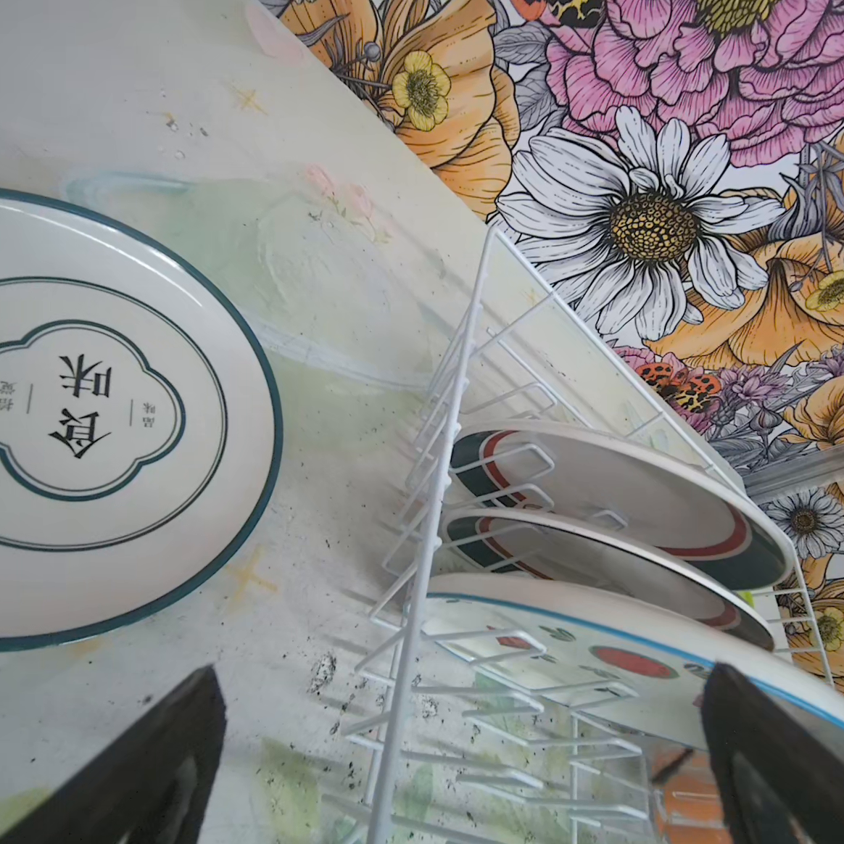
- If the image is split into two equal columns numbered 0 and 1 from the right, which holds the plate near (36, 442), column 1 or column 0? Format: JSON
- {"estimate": "column 1"}
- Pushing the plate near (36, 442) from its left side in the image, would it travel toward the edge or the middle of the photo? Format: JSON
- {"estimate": "the middle"}
